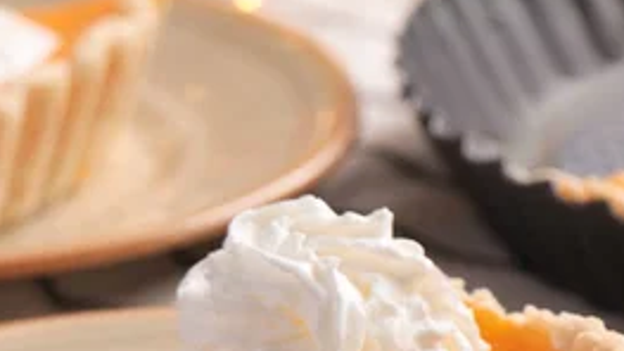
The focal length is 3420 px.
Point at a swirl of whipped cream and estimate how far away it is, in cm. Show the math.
Location: (321, 333)
Opposite edges: (181, 330), (480, 335)
Apparent size = sqrt((480 - 181)^2 + (335 - 330)^2) = 299 px
Real size: about 4.8 cm
Distance from the camera = focal length * real size / apparent size = 3420 * 4.8 / 299 = 54.9 cm
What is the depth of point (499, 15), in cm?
78.9
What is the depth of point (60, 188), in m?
0.72
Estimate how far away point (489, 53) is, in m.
0.78
